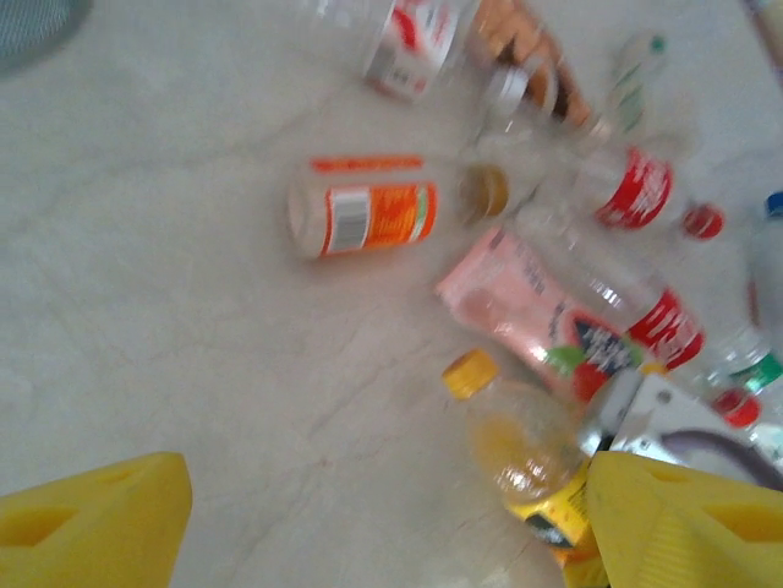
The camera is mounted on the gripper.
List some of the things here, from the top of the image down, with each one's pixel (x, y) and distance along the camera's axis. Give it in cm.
- brown plastic package: [509, 31], 37.7 cm
- plastic bottle with red label: [400, 48], 33.6 cm
- bottle with orange label: [337, 205], 26.6 cm
- clear bottle with blue cap: [768, 243], 49.5 cm
- plastic bottle with red label: [617, 284], 34.9 cm
- pink pouch: [500, 289], 29.5 cm
- bottle with yellow cap: [523, 440], 28.0 cm

